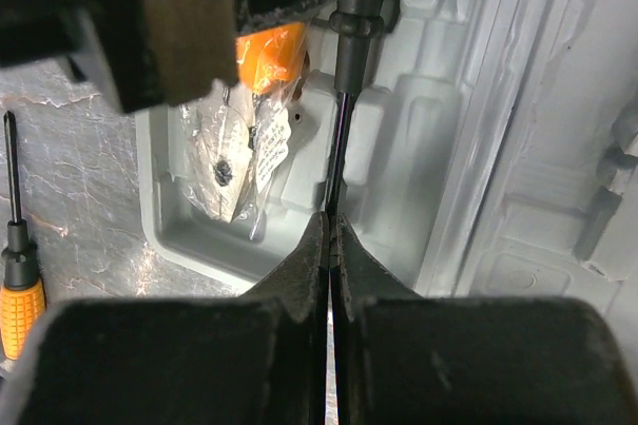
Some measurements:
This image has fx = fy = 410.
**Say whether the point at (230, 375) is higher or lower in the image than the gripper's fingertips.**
lower

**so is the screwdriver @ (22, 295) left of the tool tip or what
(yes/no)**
yes

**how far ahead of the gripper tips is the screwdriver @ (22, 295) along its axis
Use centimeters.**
2.0

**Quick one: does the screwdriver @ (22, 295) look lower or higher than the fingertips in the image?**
lower

